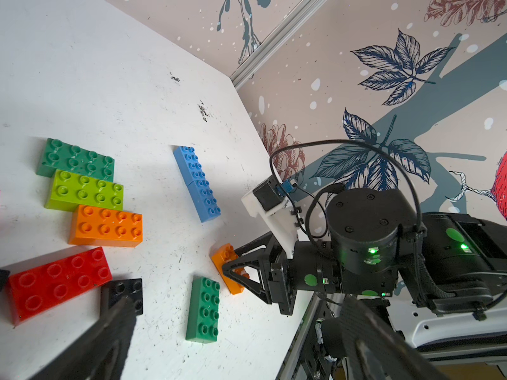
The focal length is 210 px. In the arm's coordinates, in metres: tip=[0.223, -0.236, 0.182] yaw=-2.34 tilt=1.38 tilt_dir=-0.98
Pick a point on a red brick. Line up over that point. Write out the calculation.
Red brick: pixel (58, 282)
Going straight down, the gripper lands at: (85, 362)
Error right in the picture ≈ -0.048 m
Error up in the picture ≈ 0.040 m
Picture right, in the arm's axes = (cos(yaw), sin(yaw)) = (cos(-2.34), sin(-2.34)) = (-0.696, -0.718)
Picture up, in the arm's axes = (-sin(yaw), cos(yaw)) = (0.718, -0.696)
Move = error right × picture right + error up × picture up = -0.048 × (-0.696, -0.718) + 0.040 × (0.718, -0.696) = (0.062, 0.007) m
Goal = tip + move = (0.223, -0.236) + (0.062, 0.007) = (0.285, -0.229) m
Distance to move = √(0.062² + 0.007²) = 0.062 m
Lined up to begin with (within 0.02 m)? 0.062 ≥ 0.02, so no
